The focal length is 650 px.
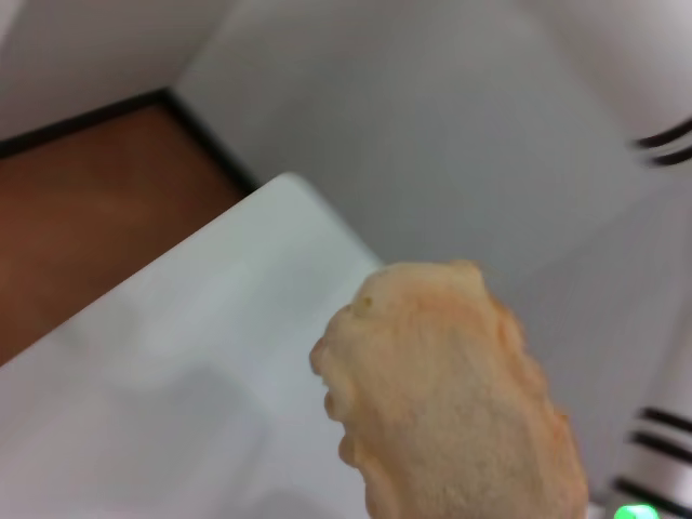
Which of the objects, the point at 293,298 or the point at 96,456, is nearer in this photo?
the point at 96,456

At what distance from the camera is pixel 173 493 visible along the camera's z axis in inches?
15.93

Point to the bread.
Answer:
(454, 400)

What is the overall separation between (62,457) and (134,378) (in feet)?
0.237

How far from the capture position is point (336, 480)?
50.2 centimetres

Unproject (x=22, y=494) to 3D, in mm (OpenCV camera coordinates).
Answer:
(-174, 123, 347)

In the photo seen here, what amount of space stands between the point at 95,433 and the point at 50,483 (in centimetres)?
4.1

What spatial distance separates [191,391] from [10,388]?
0.118m

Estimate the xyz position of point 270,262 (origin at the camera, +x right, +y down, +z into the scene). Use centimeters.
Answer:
(-7.6, 0.1, 59.9)

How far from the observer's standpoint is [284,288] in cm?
59.1

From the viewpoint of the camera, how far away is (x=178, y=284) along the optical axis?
50.6 cm

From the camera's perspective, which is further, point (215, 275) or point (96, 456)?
point (215, 275)

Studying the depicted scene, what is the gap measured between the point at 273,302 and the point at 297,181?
0.192m

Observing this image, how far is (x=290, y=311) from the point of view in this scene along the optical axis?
578mm

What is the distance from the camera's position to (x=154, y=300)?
1.580ft

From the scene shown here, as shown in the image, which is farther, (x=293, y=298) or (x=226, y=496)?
(x=293, y=298)

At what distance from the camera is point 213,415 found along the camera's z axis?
45.9 centimetres

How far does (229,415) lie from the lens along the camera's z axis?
1.536 feet
